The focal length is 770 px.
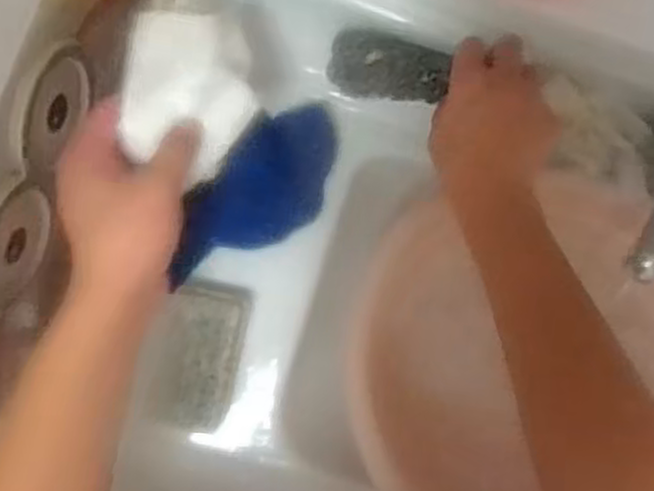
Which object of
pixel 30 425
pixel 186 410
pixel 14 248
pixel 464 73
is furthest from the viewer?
pixel 14 248

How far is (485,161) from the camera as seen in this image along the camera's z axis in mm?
508

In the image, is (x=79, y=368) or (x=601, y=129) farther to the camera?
(x=601, y=129)

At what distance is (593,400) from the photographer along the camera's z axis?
420mm

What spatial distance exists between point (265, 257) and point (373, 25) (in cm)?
20.9

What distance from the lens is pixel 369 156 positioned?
2.119ft

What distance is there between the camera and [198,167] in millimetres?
527

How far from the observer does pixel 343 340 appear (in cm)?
65.0

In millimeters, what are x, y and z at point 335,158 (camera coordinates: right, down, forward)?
(9, -72, 652)

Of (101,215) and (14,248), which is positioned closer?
(101,215)

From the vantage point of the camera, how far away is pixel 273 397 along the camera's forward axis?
653mm

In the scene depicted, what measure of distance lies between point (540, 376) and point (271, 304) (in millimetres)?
277

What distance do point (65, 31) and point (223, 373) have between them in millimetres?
312

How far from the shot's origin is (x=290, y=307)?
0.660 meters

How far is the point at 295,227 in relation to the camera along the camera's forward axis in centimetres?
66.1

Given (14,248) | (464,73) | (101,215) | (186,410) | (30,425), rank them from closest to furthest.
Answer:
(30,425), (101,215), (464,73), (186,410), (14,248)

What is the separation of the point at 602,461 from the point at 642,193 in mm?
292

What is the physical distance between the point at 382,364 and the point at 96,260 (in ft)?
0.892

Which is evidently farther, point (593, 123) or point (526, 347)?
point (593, 123)

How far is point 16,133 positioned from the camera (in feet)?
2.108

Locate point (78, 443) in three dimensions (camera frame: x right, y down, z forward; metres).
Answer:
(-0.134, 0.108, 0.430)

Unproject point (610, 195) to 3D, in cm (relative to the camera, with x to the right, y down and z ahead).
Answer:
(24.6, -4.4, 64.6)

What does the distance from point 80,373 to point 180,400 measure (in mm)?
184
